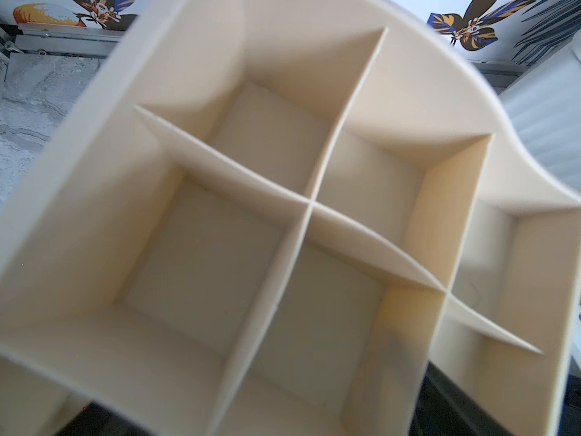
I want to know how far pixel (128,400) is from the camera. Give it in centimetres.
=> 6.4 centimetres.
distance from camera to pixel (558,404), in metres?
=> 0.093 metres.
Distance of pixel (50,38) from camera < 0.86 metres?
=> Yes.
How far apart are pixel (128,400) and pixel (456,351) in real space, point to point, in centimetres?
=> 12.3 centimetres.
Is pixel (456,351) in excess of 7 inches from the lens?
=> No.
